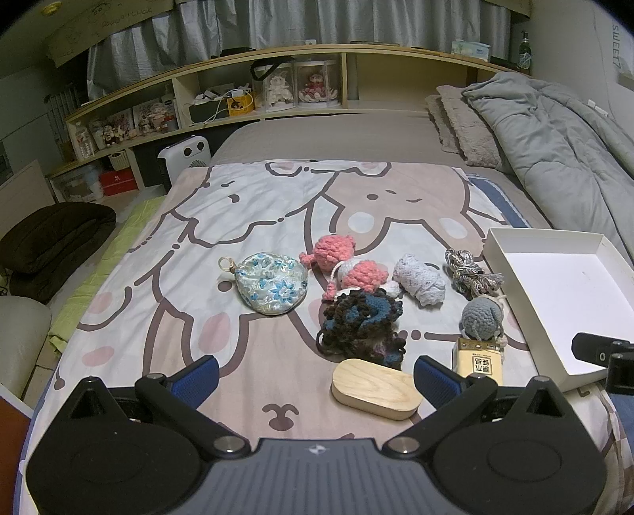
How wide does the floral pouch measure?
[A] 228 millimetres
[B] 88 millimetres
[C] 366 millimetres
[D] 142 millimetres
[B] 88 millimetres

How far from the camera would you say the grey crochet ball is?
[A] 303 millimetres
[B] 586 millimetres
[A] 303 millimetres

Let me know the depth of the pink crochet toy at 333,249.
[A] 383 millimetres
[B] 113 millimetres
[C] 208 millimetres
[A] 383 millimetres

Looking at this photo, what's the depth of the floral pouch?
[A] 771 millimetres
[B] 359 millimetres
[B] 359 millimetres

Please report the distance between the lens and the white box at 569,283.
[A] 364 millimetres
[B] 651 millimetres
[A] 364 millimetres

